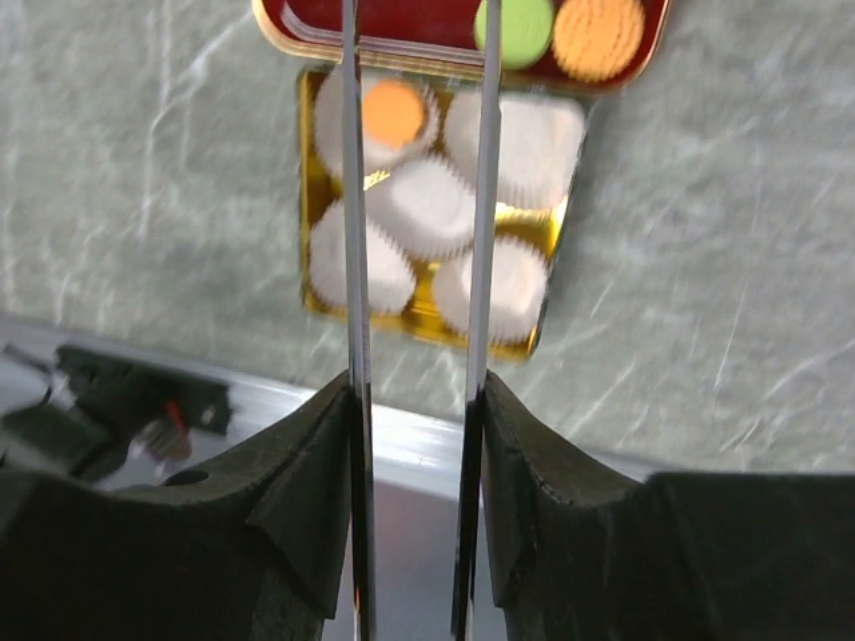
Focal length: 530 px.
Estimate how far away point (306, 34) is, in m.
0.334
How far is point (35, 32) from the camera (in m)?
0.393
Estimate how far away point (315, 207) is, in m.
0.359
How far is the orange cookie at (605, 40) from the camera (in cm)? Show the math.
Physical span ≈ 4.7 cm
Edges: (553, 40), (640, 40)
Apparent span = 640 − 553 = 87 px
Distance from the camera = focal length × physical span / apparent span = 530 × 4.7 / 87 = 28.6 cm
